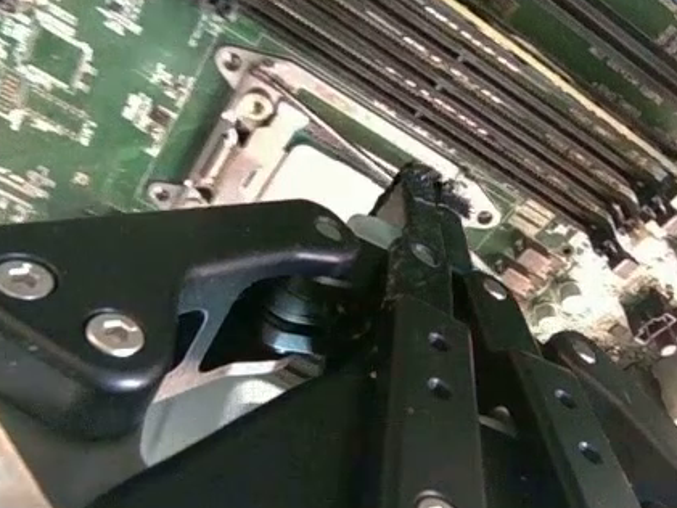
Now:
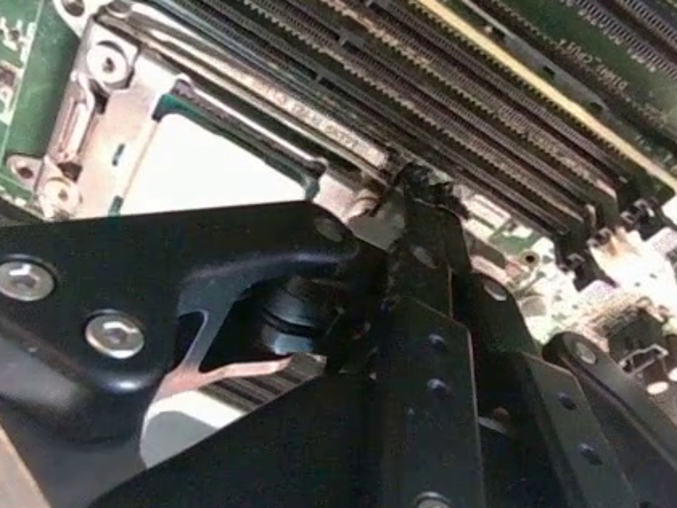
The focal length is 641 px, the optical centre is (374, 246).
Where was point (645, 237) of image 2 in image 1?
[661, 224]
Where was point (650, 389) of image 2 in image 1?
[663, 353]
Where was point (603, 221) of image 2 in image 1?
[629, 214]
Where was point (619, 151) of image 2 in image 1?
[637, 162]
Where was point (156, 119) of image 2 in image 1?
[286, 150]
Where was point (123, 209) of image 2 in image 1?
hidden
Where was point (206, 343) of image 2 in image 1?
on the gripper
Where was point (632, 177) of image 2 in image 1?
[648, 181]
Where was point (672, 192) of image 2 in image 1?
out of view
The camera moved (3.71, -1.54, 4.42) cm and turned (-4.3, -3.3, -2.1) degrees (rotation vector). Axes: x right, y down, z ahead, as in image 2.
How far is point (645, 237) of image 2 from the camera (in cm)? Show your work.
Match in image 1: (661, 224)
Lens distortion: small
Without the rotation = (661, 224) rotated by (4.3, 3.3, 2.1) degrees = (710, 186)
Shift in x = 710 - 645 = 65 px
Pixels from centre = 710 - 374 = 336 px
Depth = (focal length * move right - pixels from centre * move ahead) / shift = (641 * 3.71 - 336 * 4.42) / 65 = (2378.11 - 1485.12) / 65 = 892.99 / 65 = 13.7 cm
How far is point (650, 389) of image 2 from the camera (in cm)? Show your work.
Match in image 1: (663, 353)
Lens distortion: small
Without the rotation = (663, 353) rotated by (4.3, 3.3, 2.1) degrees = (702, 318)
Shift in y = 318 - 389 = -71 px
Pixels from centre = 318 - 246 = 72 px
Depth = (focal length * move down - pixels from centre * move ahead) / shift = (641 * (-1.54) - 72 * 4.42) / (-71) = (-987.14 - 318.24) / (-71) = -1305.38 / (-71) = 18.4 cm
